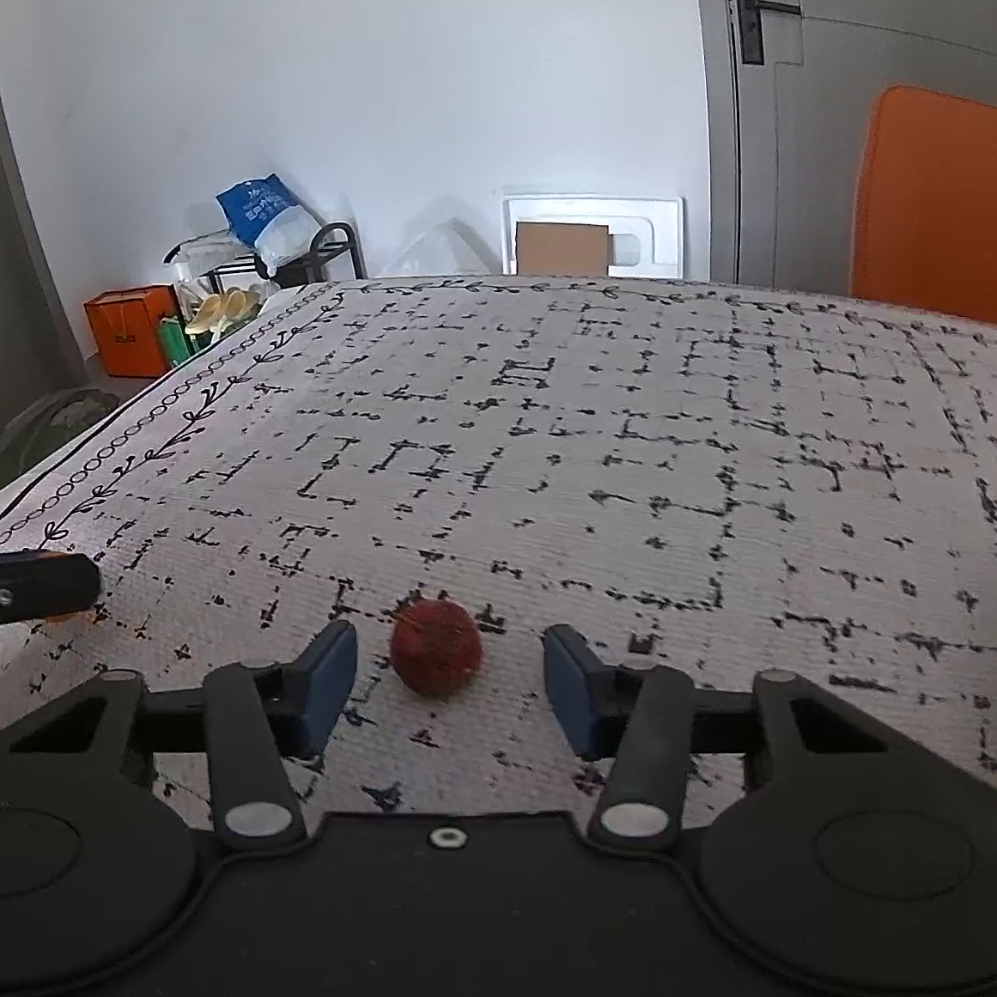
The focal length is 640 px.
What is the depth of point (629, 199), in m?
1.447
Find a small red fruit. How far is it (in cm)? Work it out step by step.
Location: (437, 646)
Edges: (436, 599), (436, 696)
Size in the image = 696 − 599 = 97 px
Actual size ≈ 2.6 cm
Depth = focal length × actual size / size in the image = 640 × 2.6 / 97 = 17.2 cm
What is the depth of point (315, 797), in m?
0.147
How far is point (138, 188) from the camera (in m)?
1.960
